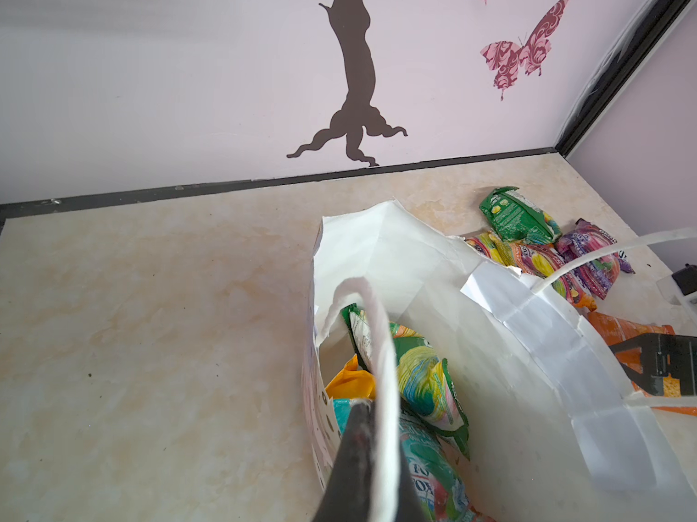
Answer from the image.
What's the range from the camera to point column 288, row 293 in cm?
about 45.8 cm
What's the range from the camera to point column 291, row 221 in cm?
about 52.7 cm
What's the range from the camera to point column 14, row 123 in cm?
about 41.2 cm
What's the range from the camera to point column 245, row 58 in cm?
about 43.8 cm
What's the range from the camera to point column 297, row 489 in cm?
about 33.9 cm
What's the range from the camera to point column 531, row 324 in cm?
about 22.4 cm
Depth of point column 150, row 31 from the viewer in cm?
about 38.4 cm
